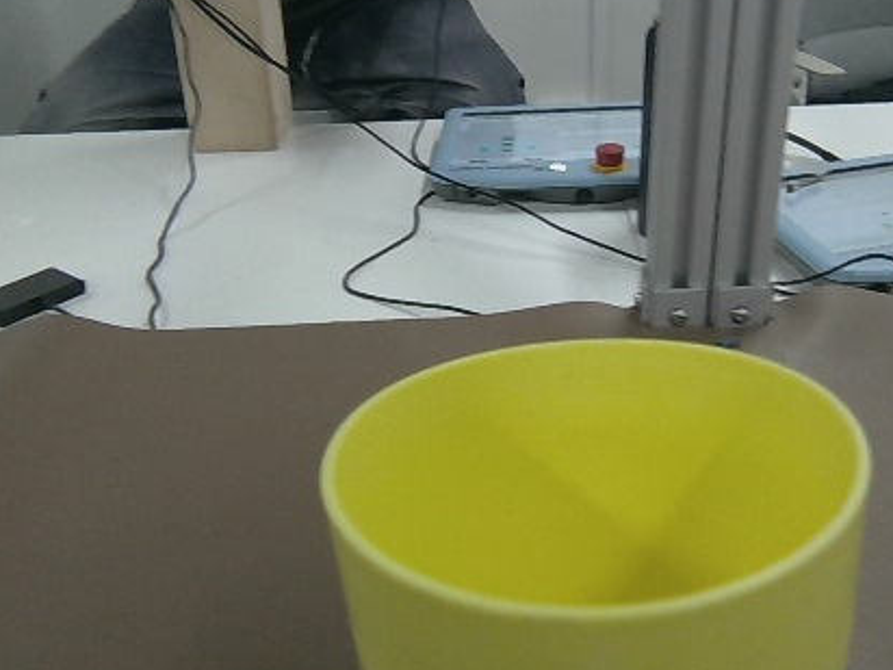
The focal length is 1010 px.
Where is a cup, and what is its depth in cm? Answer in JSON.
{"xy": [601, 534], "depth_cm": 16.6}
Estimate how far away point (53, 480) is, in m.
0.430
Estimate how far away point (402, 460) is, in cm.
15.2
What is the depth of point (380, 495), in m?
0.145
